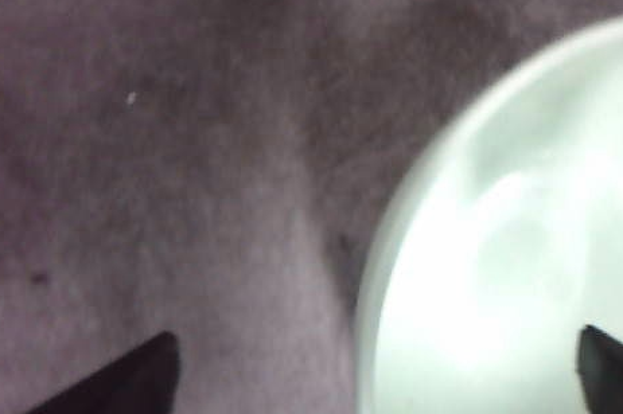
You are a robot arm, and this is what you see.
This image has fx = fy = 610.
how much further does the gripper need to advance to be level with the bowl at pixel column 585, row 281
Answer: The bowl at pixel column 585, row 281 is 5.8 cm ahead.
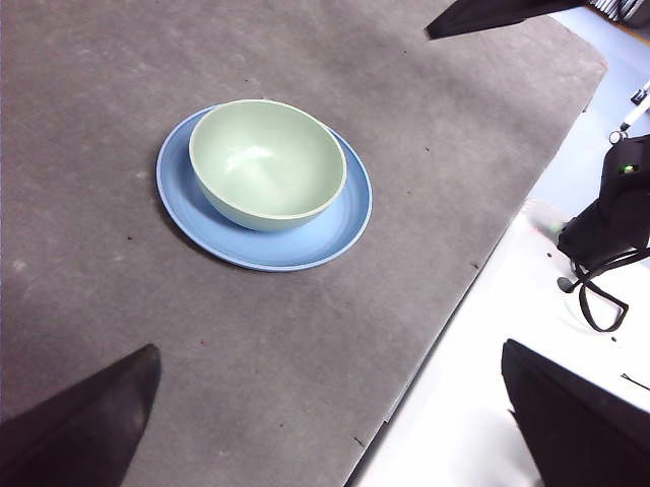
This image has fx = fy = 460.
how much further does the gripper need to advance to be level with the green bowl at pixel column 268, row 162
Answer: The green bowl at pixel column 268, row 162 is 36.1 cm ahead.
